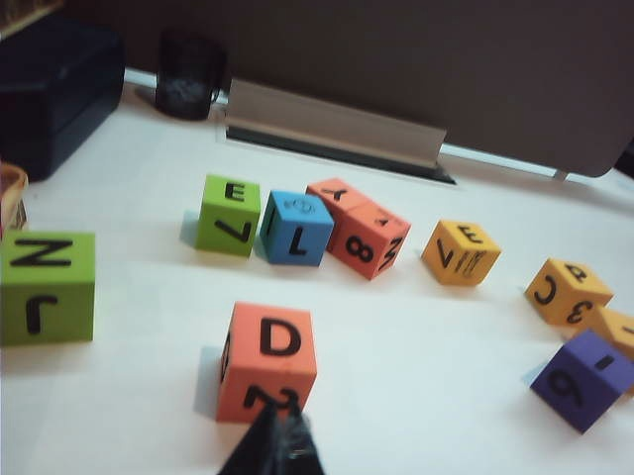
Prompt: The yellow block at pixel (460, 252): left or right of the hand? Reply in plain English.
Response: Right, judging by the image.

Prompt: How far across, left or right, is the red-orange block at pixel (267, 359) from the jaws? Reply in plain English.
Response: Close to 2.5 centimeters to the left.

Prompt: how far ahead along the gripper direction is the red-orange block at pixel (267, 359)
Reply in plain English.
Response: 12.5 centimeters more.

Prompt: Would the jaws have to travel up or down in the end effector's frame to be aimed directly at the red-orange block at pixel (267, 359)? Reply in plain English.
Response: The gripper should go down.

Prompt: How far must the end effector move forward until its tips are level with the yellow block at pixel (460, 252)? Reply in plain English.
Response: Roughly 32.3 centimeters ahead of the tips.

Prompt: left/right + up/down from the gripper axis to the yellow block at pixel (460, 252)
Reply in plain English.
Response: Move the gripper 14.0 centimeters to the right and 15.0 centimeters down.

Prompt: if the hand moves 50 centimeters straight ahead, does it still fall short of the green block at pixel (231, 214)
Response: no

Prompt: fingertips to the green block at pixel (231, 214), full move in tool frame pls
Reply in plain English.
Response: The TCP reaches the green block at pixel (231, 214) after a tool-frame translation of 7.4 centimeters to the left, 8.8 centimeters down and 28.0 centimeters forward.

